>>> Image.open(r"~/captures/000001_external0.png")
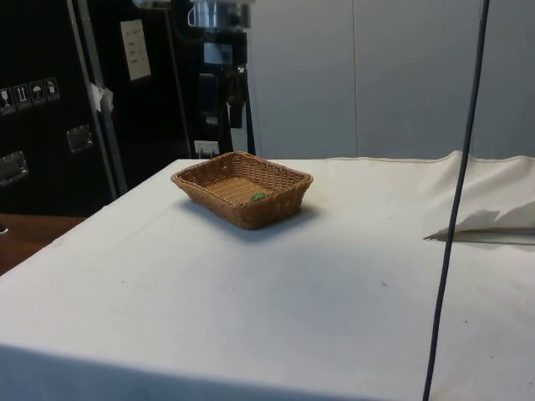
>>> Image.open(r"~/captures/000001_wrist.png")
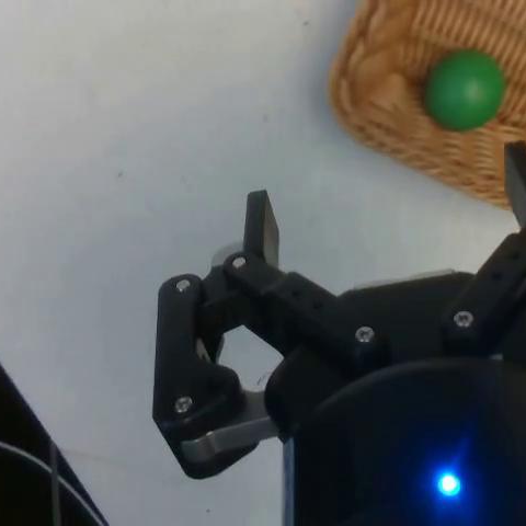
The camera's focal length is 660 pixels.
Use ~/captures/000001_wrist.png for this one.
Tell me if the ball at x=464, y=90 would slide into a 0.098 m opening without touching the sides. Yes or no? yes
